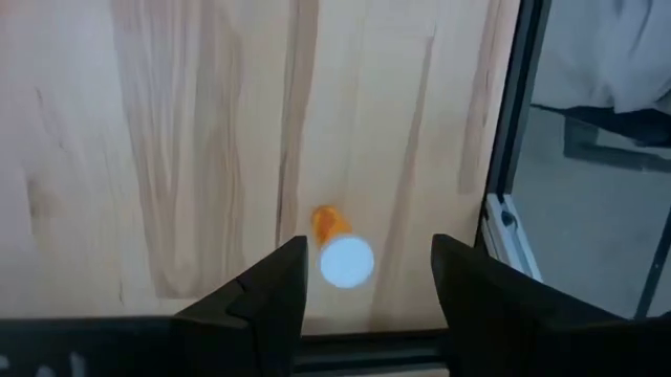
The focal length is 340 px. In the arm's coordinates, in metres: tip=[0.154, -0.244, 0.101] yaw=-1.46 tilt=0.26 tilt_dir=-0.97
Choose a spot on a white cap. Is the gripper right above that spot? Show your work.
White cap: at (346, 261)
Spot straight below the gripper: (315, 182)
Gap right in the picture ≈ 0.005 m
Gap up in the picture ≈ -0.028 m
Picture right, in the arm's axes = (cos(yaw), sin(yaw)) = (cos(-1.46), sin(-1.46)) = (0.111, -0.994)
Picture up, in the arm's axes = (-sin(yaw), cos(yaw)) = (0.994, 0.111)
Move = gap right * picture right + gap up * picture up = 0.005 * (0.111, -0.994) + (-0.028) * (0.994, 0.111) = (-0.027, -0.008) m
Target = tip + move = (0.154, -0.244) + (-0.027, -0.008) = (0.127, -0.252) m
Distance to move = sqrt((-0.027)^2 + (-0.008)^2) = 0.028 m
Lined up (within 0.02 m)? 0.028 >= 0.02, so no
